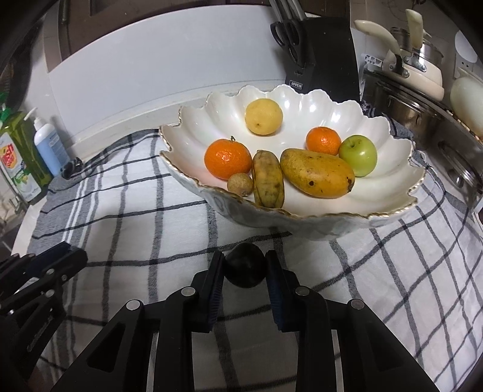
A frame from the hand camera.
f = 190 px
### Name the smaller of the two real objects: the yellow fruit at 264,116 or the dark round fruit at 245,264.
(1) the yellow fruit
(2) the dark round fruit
(2) the dark round fruit

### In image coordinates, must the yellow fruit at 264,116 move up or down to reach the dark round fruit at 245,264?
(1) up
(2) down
(2) down

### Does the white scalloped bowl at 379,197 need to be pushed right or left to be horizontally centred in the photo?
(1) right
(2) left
(2) left

